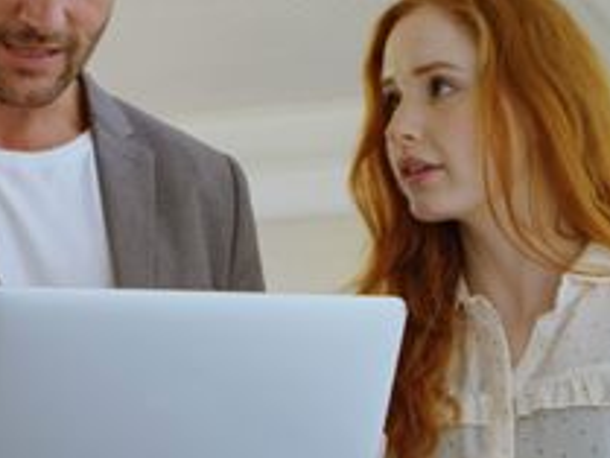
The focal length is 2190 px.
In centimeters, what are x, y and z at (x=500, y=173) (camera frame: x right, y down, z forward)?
(19, -5, 215)

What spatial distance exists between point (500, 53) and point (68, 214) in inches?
19.4

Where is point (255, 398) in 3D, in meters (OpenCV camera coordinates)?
(-0.04, 0.12, 1.59)

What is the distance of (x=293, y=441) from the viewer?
5.28ft

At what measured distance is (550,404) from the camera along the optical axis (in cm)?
207

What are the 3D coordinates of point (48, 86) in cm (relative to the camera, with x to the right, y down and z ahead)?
(-23, -13, 191)

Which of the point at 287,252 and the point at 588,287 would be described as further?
the point at 287,252

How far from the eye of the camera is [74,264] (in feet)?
6.29

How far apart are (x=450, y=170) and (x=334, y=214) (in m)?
4.85

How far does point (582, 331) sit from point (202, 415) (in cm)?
64

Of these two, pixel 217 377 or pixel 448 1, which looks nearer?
pixel 217 377

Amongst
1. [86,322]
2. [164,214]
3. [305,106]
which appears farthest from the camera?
[305,106]

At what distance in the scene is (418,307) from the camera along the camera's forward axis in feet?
7.24

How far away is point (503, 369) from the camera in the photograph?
210 centimetres

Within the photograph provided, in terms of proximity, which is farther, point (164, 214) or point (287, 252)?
point (287, 252)

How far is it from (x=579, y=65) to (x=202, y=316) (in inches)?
30.2

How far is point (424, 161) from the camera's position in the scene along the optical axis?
2144 mm

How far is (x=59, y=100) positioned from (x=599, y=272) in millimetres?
548

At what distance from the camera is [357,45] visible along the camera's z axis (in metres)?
5.93

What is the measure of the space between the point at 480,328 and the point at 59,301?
752mm

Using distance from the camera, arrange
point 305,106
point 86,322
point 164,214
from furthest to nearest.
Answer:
point 305,106 > point 164,214 > point 86,322

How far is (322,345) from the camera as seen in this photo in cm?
160

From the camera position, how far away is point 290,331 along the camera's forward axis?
5.21 feet
